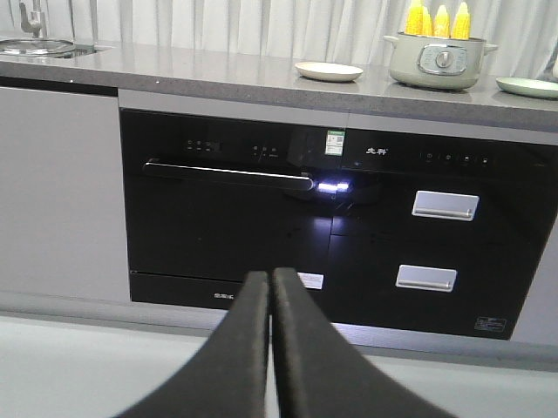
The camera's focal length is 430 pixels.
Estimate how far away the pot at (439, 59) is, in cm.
107.9
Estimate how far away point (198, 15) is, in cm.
161.9
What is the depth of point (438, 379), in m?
1.31
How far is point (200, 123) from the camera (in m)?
1.12
